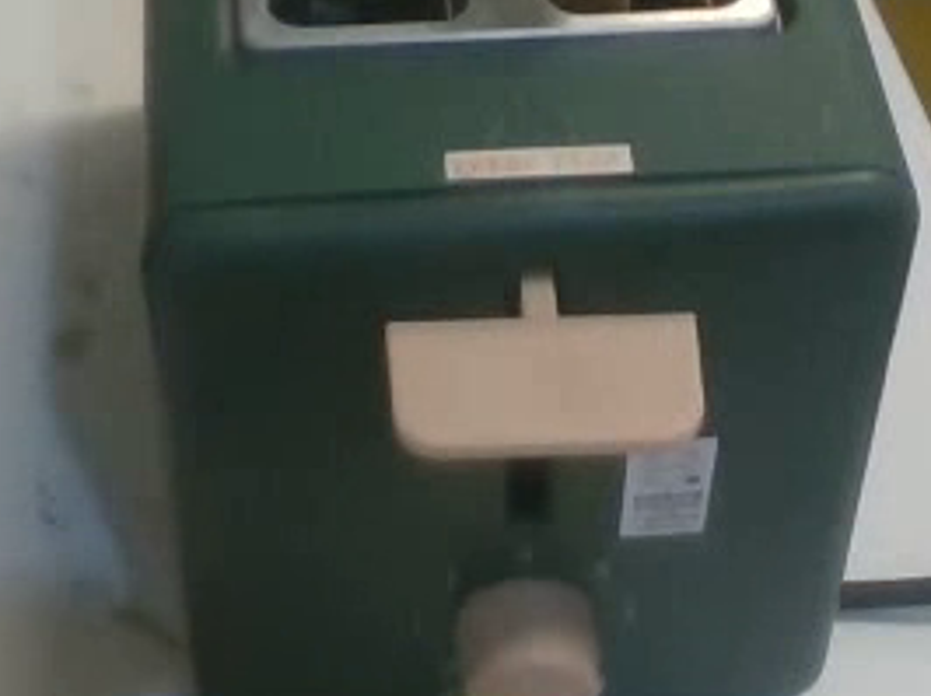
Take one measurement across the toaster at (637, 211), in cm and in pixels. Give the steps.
Physical size ≈ 12.3 cm
Edges: (152, 211), (915, 211)
Apparent size = 915 − 152 = 763 px
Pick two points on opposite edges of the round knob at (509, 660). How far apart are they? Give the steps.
Physical size ≈ 2.6 cm
Edges: (459, 666), (595, 650)
Apparent size = √((595 − 459)² + (666 − 650)²) = 137 px
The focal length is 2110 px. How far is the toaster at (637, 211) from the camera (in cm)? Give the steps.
Distance = focal length × physical size / apparent size = 2110 × 12.3 / 763 = 34.0 cm
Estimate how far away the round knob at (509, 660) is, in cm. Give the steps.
Distance = focal length × physical size / apparent size = 2110 × 2.6 / 137 = 40.0 cm
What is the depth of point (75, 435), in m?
0.510
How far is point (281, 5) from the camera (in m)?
0.372
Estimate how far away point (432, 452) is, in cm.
32.4
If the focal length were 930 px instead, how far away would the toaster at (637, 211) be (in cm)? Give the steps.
Distance = focal length × physical size / apparent size = 930 × 12.3 / 763 = 15.0 cm
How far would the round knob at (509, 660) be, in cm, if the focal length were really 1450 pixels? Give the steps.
Distance = focal length × physical size / apparent size = 1450 × 2.6 / 137 = 27.5 cm
